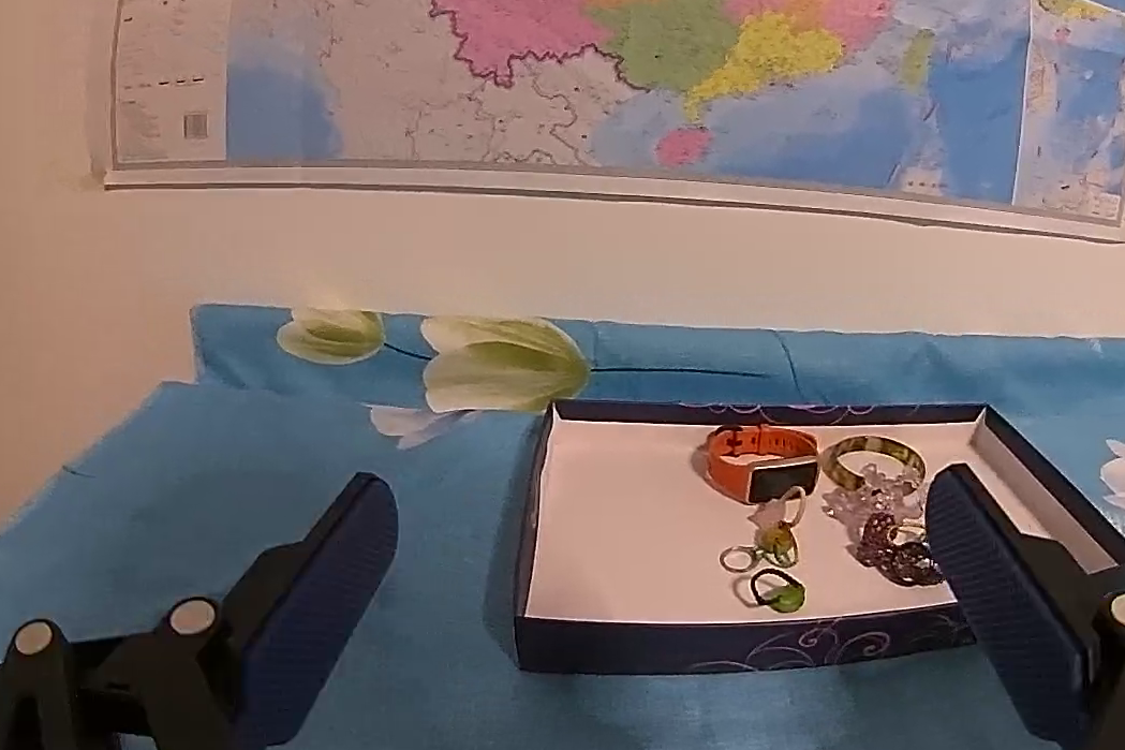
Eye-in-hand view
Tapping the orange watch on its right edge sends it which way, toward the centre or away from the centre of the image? toward the centre
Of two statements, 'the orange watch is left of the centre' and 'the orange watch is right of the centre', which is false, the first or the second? the first
